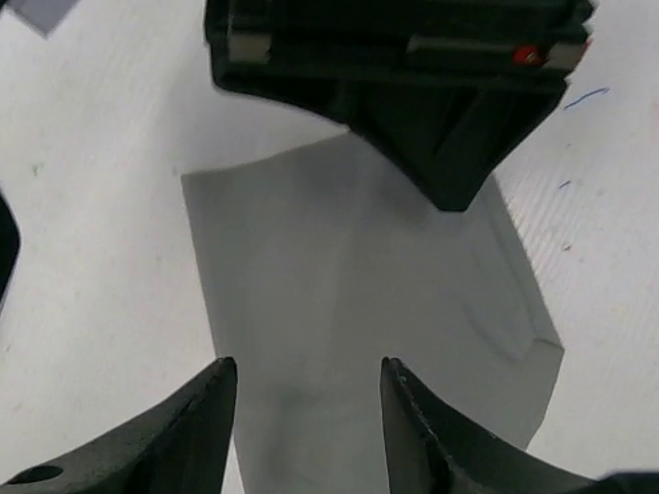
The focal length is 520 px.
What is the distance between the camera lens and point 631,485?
33mm

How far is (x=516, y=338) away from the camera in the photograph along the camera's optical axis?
0.251 m

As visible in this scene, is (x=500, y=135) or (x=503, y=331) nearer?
(x=500, y=135)

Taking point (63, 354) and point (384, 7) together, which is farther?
point (63, 354)

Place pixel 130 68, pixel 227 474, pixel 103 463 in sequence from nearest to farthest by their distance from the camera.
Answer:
pixel 103 463 → pixel 227 474 → pixel 130 68

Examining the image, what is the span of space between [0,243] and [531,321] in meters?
0.264

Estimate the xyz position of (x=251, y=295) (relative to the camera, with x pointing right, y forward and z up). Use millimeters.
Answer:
(-38, 256, -24)

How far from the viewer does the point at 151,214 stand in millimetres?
261

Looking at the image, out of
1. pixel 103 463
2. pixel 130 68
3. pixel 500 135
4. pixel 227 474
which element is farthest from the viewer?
pixel 130 68

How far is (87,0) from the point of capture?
10.74 inches

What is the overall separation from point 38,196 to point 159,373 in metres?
0.108

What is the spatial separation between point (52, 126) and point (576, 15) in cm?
24.2

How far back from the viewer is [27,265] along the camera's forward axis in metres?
0.261

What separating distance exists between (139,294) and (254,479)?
10.7 centimetres

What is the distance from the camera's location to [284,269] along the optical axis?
0.257 metres

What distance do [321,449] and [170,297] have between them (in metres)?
0.105

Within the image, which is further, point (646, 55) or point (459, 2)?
point (646, 55)

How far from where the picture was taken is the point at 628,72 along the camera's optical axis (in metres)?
0.261

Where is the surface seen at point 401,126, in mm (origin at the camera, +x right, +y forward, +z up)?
(24, 172, 39)

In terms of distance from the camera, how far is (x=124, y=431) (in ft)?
0.295

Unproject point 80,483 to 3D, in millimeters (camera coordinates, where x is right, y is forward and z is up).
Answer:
(-31, 64, -30)

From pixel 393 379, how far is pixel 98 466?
69mm

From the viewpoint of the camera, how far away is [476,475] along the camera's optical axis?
0.222 feet
